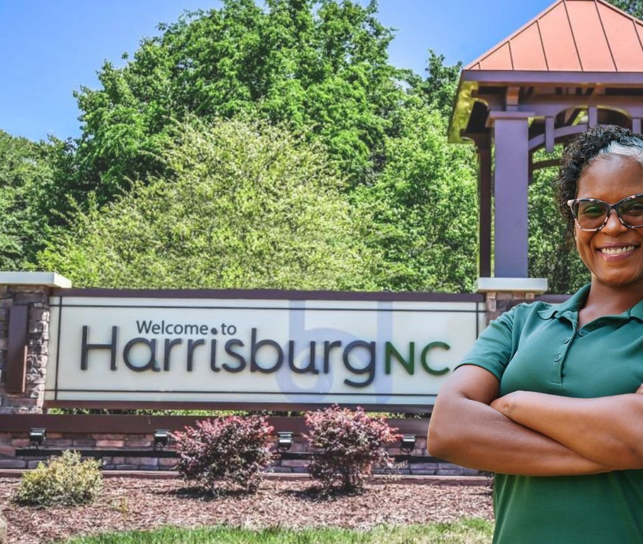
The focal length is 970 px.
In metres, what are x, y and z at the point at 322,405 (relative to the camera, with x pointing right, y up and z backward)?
(0.01, -1.52, -11.09)

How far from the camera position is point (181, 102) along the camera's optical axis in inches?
1154

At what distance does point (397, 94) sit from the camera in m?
32.4

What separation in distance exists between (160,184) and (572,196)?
18403mm

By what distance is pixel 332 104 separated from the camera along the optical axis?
29.1 metres

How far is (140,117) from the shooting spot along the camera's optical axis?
29.3m

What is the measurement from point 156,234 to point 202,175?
1.70 meters

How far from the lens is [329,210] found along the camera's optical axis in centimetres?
1924

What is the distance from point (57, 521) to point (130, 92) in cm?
2389

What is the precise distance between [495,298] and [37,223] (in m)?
24.7

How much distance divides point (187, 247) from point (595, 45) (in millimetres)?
8722

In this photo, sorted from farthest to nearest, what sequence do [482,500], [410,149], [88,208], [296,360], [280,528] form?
[88,208] > [410,149] > [296,360] > [482,500] > [280,528]

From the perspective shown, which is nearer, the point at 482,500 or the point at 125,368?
the point at 482,500

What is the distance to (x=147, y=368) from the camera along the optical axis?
1115 cm

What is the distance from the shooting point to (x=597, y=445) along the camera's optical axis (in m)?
1.92

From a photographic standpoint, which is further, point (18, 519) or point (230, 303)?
point (230, 303)

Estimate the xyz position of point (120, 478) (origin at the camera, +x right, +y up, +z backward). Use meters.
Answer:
(-2.07, -2.12, -10.13)

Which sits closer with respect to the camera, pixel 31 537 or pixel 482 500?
pixel 31 537

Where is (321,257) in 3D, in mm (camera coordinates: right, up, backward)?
(7, 272, -17649)

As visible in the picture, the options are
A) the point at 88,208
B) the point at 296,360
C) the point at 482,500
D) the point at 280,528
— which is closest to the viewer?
the point at 280,528

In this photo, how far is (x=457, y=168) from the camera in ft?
80.6

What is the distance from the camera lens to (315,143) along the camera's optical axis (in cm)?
2310

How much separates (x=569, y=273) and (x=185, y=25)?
55.0ft
